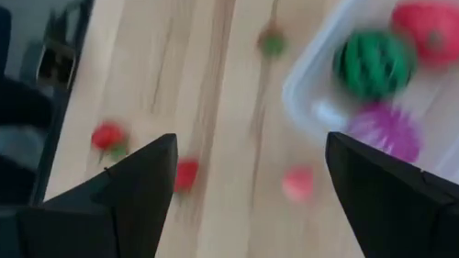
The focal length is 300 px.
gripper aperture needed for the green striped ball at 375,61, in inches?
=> 2.1 inches
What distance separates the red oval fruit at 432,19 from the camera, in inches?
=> 8.9 inches
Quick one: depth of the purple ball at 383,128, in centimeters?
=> 22.4 centimeters
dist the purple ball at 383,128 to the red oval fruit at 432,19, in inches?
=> 3.6 inches
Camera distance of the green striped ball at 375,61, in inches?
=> 8.7 inches
